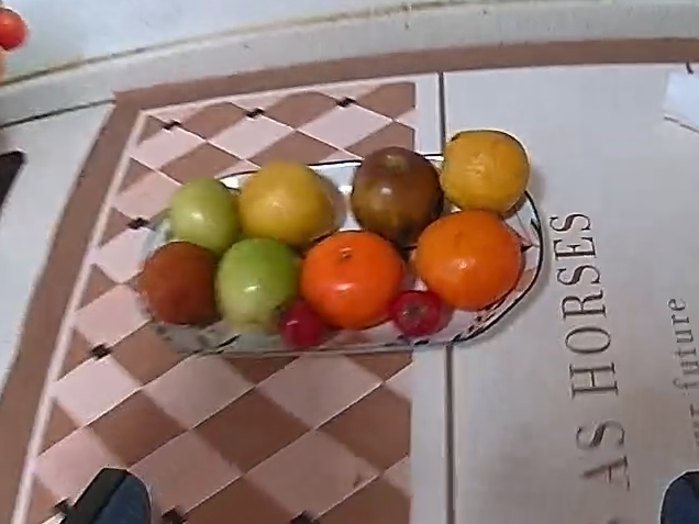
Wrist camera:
If a vertical line is drawn on the image halfway between the brown fruit at column 178, row 274 and the big orange at column 472, row 259, is the brown fruit at column 178, row 274 to its right or left?
left
Would a gripper moving from the brown fruit at column 178, row 274 to the big orange at column 472, row 259 need to go rightward in the frame?
yes
